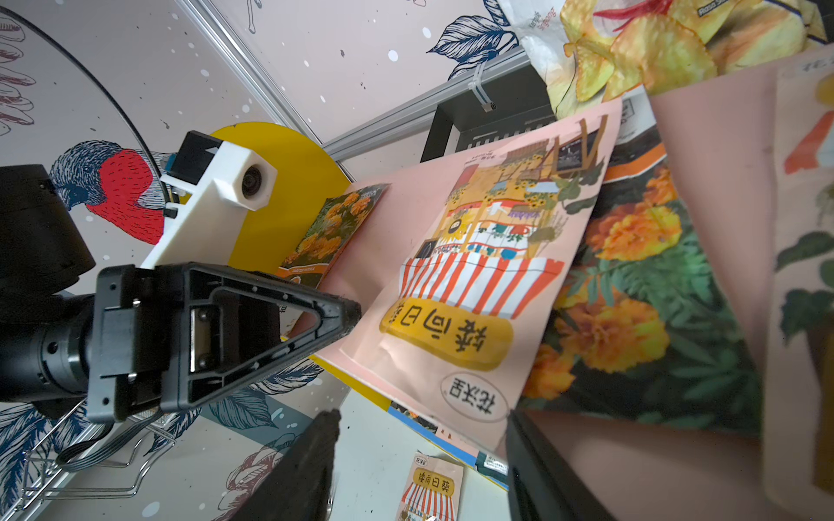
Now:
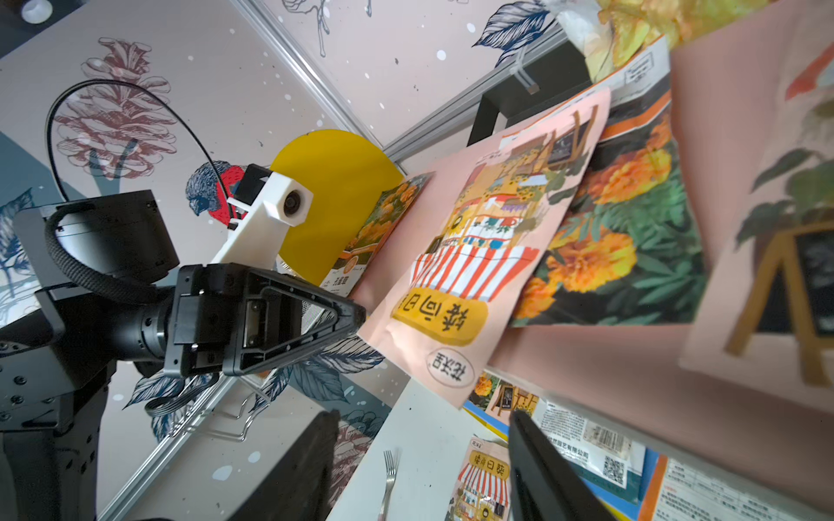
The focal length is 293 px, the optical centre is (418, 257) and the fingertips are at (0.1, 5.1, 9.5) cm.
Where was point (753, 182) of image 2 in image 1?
[775, 260]
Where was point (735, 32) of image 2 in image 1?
[707, 92]
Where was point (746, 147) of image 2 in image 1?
[756, 222]
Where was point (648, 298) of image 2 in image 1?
[695, 393]
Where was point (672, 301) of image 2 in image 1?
[726, 401]
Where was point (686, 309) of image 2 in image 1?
[745, 413]
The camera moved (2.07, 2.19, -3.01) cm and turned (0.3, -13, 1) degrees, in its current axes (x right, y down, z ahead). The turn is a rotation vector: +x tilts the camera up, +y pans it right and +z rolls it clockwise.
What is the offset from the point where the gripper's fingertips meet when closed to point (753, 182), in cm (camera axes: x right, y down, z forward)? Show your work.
Same point in image 1: (775, 260)
Lens distortion: small
Without the rotation = (775, 260) rotated by (-0.3, 13, -1) degrees = (1009, 254)
Parallax in x = 1009 - 753 = 256 px
Pixels from centre = 1009 - 418 = 591 px
Depth = (focal length × move right - pixels from centre × move ahead) / parallax = (293 × 2.07 - 591 × (-3.01)) / 256 = (606.51 - (-1778.91)) / 256 = 2385.42 / 256 = 9.3 cm
Right of the camera ≈ 10.7 cm
Down from the camera ≈ -2.2 cm
Offset = (right, down, depth) - fingertips = (10.7, -2.2, 9.3) - (0.1, 5.1, 9.5) = (10.6, -7.3, -0.2) cm
Between the fingers? no
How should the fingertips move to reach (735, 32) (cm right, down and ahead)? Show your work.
Same point in image 1: (707, 92)
Lens distortion: small
Without the rotation = (707, 92) rotated by (-0.3, 13, -1) degrees = (874, 33)
Parallax in x = 874 - 735 = 139 px
Pixels from centre = 874 - 418 = 456 px
Depth = (focal length × move right - pixels from centre × move ahead) / parallax = (293 × 2.07 - 456 × (-3.01)) / 139 = (606.51 - (-1372.56)) / 139 = 1979.07 / 139 = 14.2 cm
Right of the camera ≈ 15.4 cm
Down from the camera ≈ -10.2 cm
Offset = (right, down, depth) - fingertips = (15.4, -10.2, 14.2) - (0.1, 5.1, 9.5) = (15.3, -15.3, 4.7) cm
Between the fingers? no
